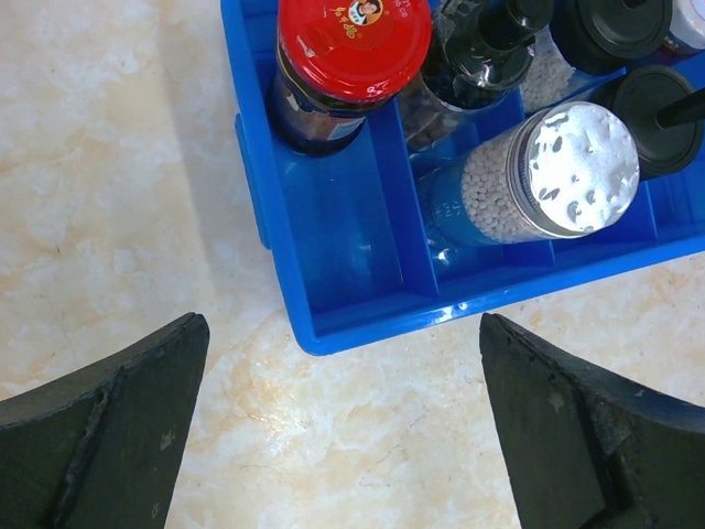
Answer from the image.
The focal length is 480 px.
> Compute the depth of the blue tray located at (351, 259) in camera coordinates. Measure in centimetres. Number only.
33.9
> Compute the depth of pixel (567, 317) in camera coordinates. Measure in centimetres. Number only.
38.3
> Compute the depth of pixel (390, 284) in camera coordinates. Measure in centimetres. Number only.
34.6
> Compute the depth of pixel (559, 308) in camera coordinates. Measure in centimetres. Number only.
38.1
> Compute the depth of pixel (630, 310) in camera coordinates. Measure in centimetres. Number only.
39.7
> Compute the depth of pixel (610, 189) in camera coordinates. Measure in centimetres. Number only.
20.7
